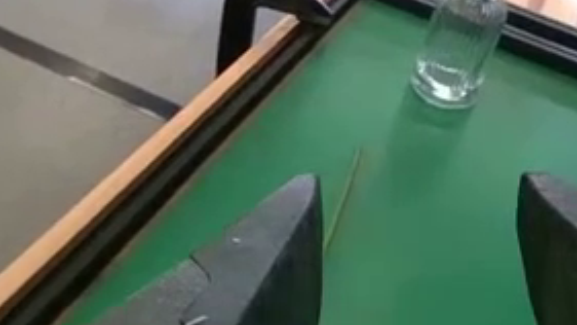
pixel column 113, row 128 depth estimate = 171 centimetres
more distant of pixel column 152, row 3 / pixel column 278, row 280 = Pixel column 152, row 3
distance from pixel column 370, row 38 to pixel column 152, row 3 = 163 centimetres
distance camera to pixel column 370, row 38 = 64 centimetres
est. distance pixel column 202, row 68 to pixel column 113, row 128 = 34 centimetres
pixel column 249, row 68 vs pixel column 202, row 68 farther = Pixel column 202, row 68
